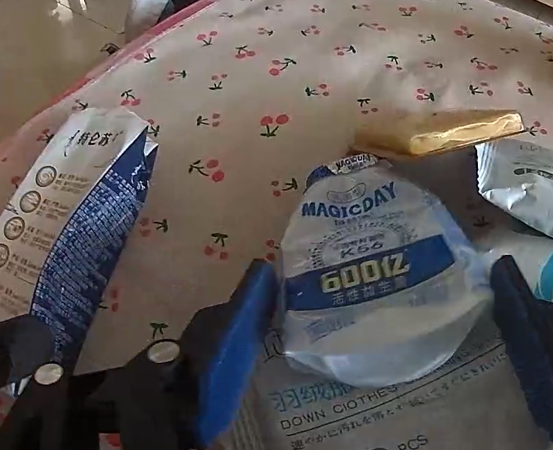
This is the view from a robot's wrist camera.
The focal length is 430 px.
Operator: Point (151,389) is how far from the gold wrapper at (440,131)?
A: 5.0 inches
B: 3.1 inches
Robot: A
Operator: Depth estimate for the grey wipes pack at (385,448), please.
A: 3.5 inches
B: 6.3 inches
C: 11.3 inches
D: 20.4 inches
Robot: A
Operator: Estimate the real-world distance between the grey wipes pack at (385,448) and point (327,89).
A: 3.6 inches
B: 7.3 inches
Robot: B
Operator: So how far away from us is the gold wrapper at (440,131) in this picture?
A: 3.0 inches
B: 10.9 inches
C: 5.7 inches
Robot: C
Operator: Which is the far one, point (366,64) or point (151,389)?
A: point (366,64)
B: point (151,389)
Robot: A
